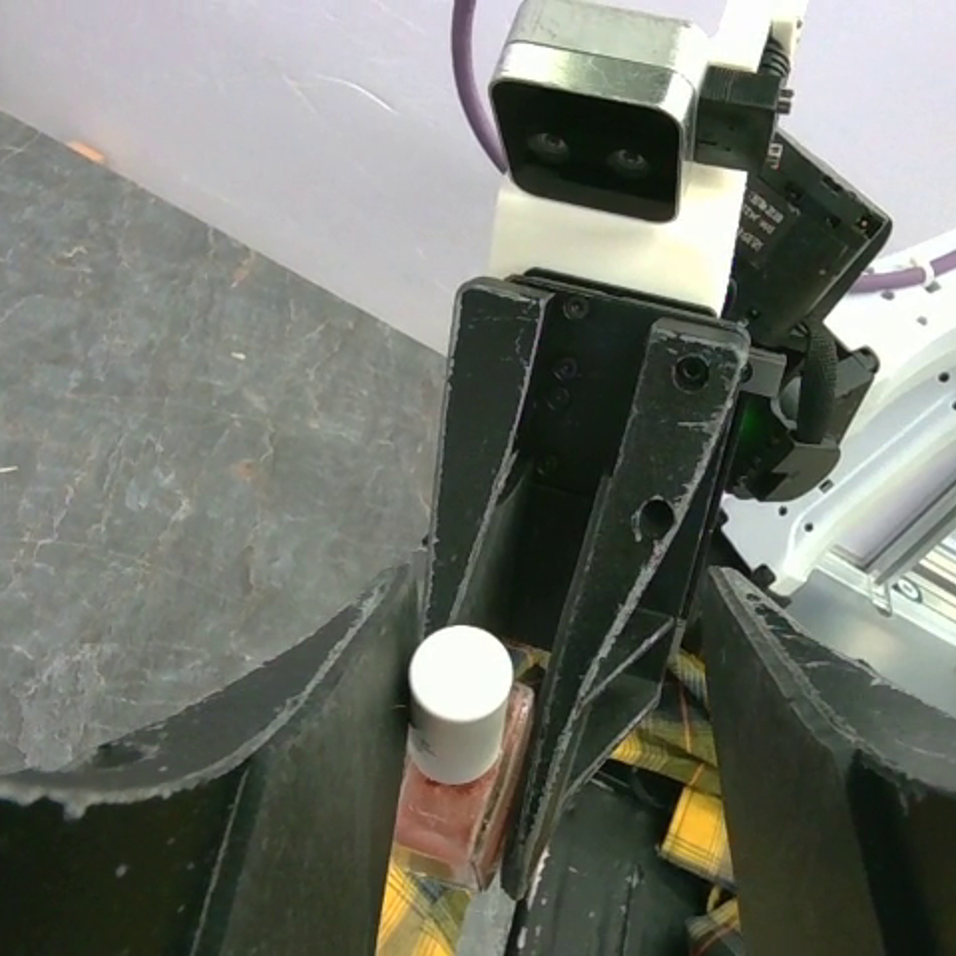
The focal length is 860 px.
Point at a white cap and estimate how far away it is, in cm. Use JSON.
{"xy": [459, 666], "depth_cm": 13.0}
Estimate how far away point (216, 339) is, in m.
0.674
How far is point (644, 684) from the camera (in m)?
0.224
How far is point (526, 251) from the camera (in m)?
0.213
